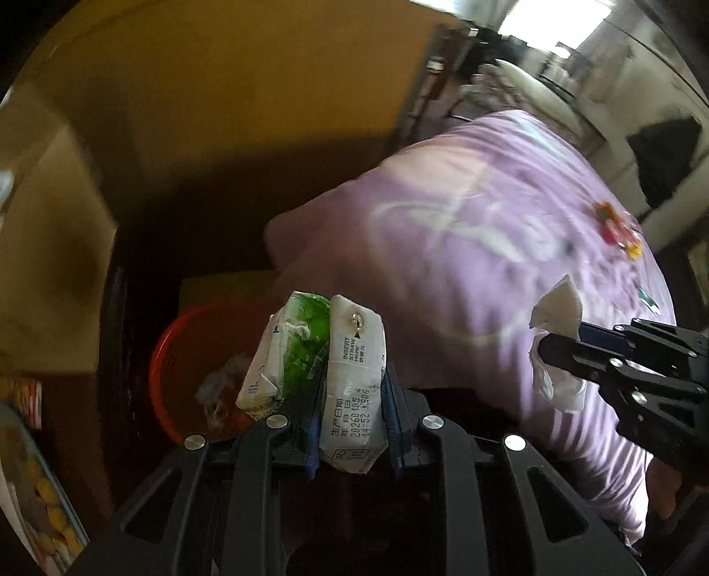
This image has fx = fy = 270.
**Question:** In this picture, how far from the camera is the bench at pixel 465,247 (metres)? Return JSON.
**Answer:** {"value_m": 0.219}

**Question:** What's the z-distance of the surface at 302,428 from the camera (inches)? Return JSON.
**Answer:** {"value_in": 2.9}

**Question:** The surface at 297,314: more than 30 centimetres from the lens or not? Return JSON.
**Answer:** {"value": false}

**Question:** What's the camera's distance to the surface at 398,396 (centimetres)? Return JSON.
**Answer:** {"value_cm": 9.1}

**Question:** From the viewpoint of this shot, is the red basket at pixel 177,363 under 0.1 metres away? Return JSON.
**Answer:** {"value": false}

